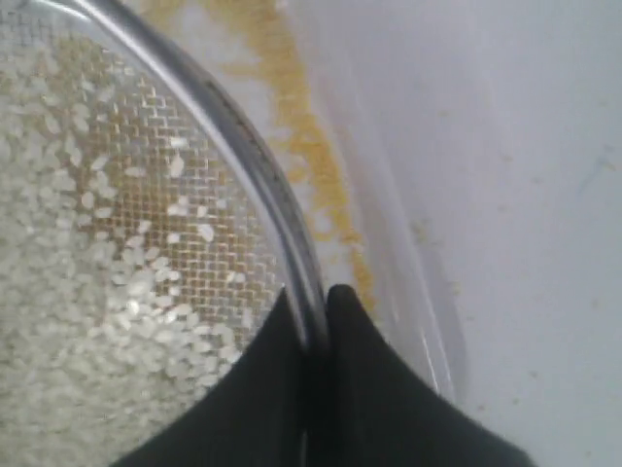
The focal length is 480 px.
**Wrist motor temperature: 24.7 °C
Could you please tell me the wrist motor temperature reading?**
The wrist motor temperature is 24.7 °C.

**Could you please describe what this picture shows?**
A close-up of a metal-rimmed mesh sieve holding pale, rice-like grains, with orange-yellow residue on a whitish surface beneath it and a dark gripper at the bottom edge.

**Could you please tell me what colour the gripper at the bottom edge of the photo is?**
Black or very dark

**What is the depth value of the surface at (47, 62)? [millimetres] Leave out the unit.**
143

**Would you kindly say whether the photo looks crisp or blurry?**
The photo looks rather soft and blurry.

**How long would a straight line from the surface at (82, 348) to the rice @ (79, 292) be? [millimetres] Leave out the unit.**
18

